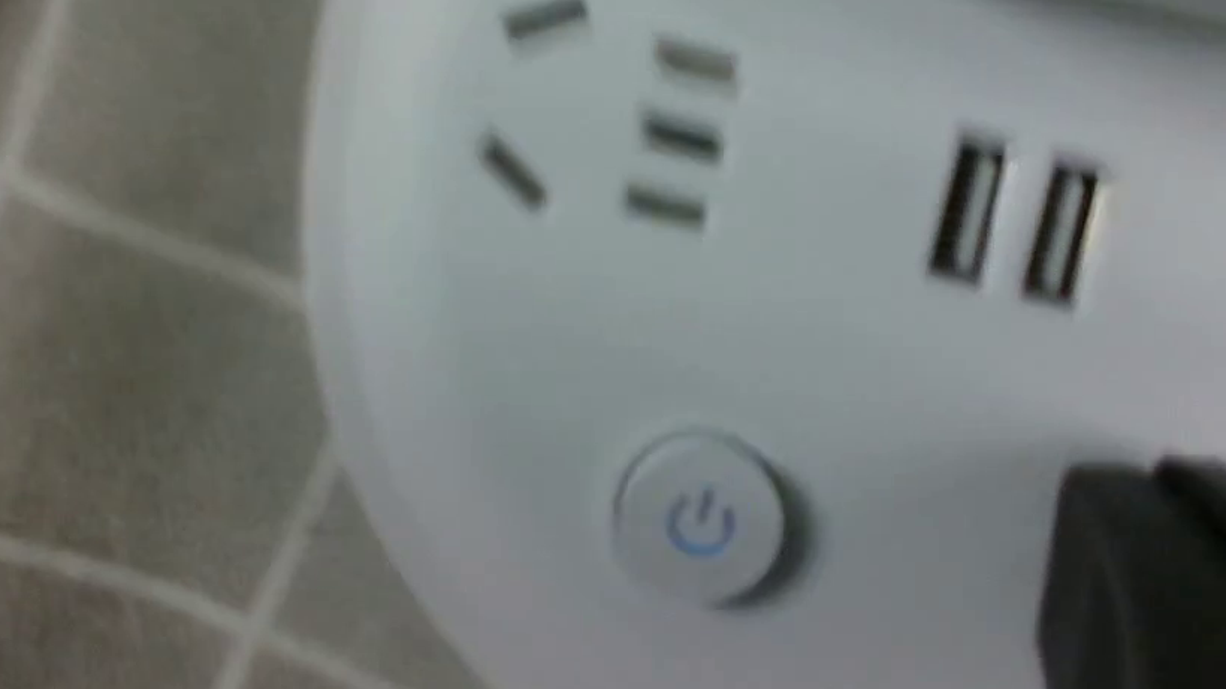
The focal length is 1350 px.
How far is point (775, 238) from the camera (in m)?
0.127
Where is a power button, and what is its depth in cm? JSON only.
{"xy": [700, 519], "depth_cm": 12.7}
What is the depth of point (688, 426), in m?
0.128
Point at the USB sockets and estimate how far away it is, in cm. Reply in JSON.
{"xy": [1062, 233], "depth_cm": 12.7}
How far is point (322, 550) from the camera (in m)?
0.151
